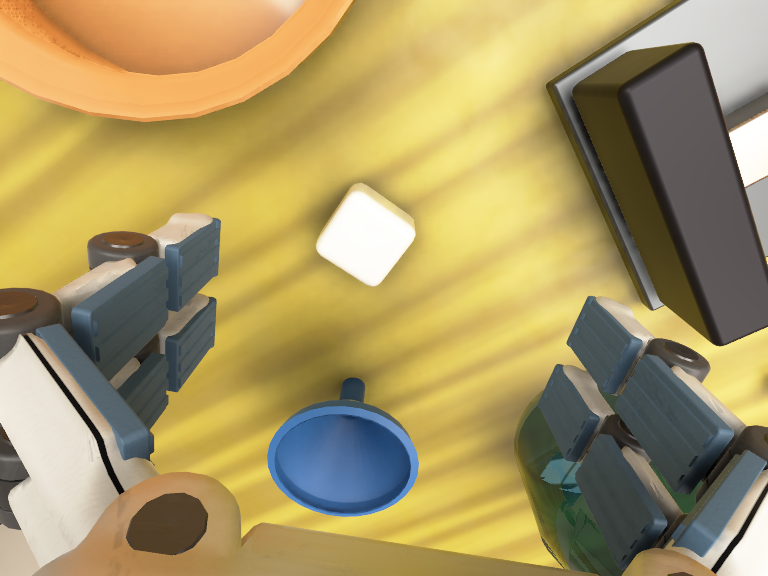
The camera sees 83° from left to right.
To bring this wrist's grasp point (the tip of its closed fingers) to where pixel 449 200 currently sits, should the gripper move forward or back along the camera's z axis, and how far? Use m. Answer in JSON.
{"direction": "forward", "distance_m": 0.083}

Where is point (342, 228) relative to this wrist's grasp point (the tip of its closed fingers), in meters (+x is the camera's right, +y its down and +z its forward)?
(-0.024, -0.040, 0.062)

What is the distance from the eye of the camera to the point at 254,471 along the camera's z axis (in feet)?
1.055

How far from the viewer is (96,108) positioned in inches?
6.21

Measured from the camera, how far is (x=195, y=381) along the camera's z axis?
28.7 centimetres

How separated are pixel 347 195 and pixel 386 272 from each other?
0.142 ft

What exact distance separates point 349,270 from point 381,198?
40 millimetres

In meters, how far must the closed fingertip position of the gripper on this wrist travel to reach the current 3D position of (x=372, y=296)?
0.109

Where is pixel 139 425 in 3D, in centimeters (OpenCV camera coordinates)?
(-3.3, 1.9, 5.8)

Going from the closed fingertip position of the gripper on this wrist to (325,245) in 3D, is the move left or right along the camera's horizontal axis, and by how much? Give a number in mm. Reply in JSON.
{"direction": "left", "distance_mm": 33}

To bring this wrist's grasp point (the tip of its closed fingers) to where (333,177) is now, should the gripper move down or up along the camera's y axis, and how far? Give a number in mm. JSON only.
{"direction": "up", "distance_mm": 69}

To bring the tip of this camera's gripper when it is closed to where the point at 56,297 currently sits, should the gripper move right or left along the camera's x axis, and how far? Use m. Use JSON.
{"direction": "left", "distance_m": 0.064}

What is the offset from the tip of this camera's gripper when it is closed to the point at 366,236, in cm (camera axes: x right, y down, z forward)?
(-1.2, -3.6, 6.3)

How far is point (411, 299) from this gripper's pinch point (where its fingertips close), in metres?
0.110

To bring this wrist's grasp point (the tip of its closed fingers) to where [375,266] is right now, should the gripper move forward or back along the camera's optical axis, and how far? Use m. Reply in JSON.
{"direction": "forward", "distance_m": 0.070}

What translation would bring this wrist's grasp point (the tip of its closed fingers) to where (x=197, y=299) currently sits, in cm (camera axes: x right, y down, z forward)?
(-6.4, -0.7, -0.9)

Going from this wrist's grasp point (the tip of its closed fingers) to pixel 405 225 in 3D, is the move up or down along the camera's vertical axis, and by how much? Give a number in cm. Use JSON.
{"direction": "up", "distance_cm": 4.2}

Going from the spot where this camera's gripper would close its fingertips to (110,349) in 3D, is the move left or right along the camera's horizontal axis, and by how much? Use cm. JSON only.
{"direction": "left", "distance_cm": 5.8}

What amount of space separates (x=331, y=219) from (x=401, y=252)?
3.8 centimetres

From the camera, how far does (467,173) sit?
0.225 meters
